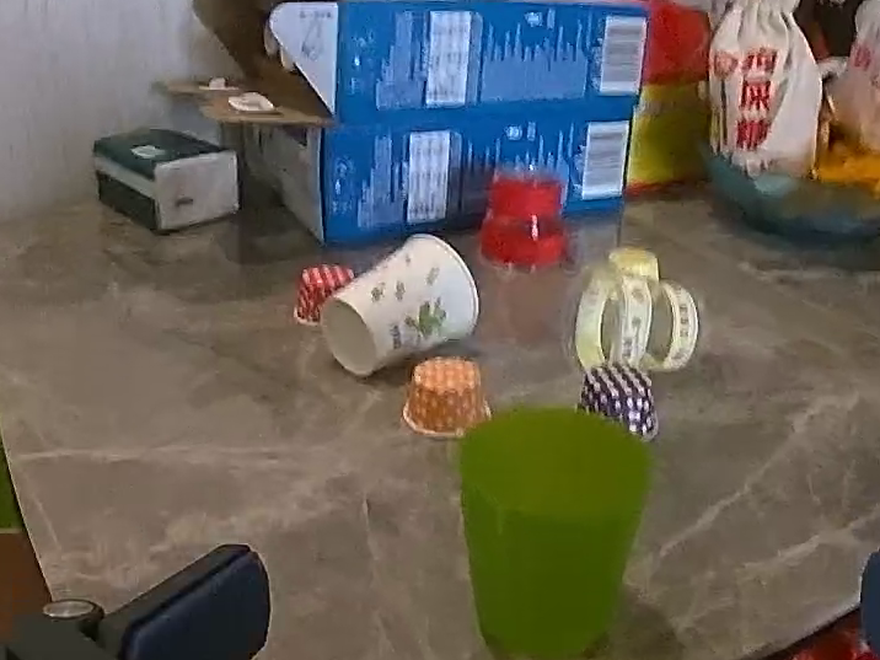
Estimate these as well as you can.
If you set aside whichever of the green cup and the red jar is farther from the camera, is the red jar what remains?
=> no
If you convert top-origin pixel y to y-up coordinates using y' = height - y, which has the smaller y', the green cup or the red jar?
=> the green cup
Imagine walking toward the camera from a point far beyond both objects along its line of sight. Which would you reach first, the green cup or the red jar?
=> the red jar
